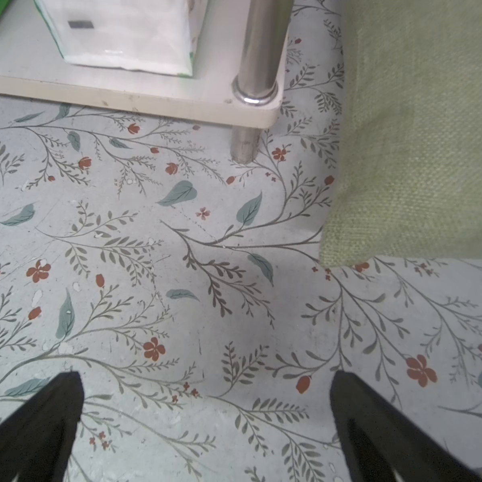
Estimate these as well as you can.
> If you kept only the pixel columns with index below width / 2, would the part of the floral table cover located at (90, 248) still be visible?
yes
> If something struck the pillow located at (467, 164) on its left as seen in the photo, would the pillow located at (467, 164) move toward the edge or the middle of the frame?
the edge
> If this photo were rotated 90 degrees clockwise, would the floral table cover located at (90, 248) end up nearer the bottom or top?
top
